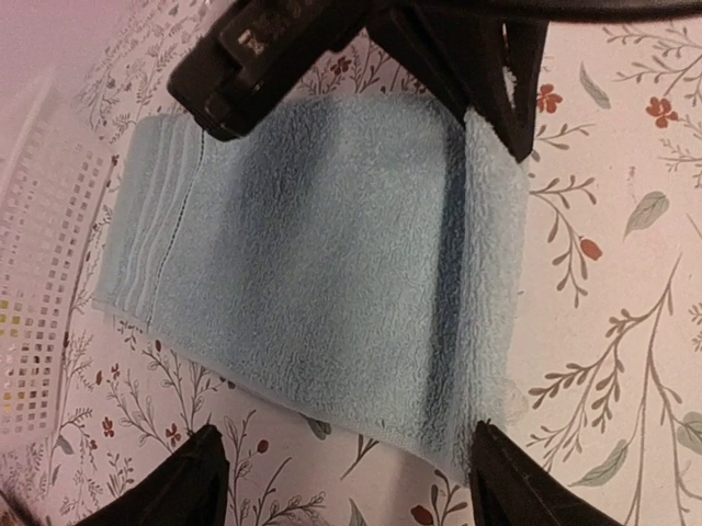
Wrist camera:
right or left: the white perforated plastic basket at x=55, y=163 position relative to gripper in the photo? Left
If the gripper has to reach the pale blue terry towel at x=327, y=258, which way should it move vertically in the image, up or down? Up
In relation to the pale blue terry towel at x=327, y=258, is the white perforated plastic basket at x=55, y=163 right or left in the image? Left
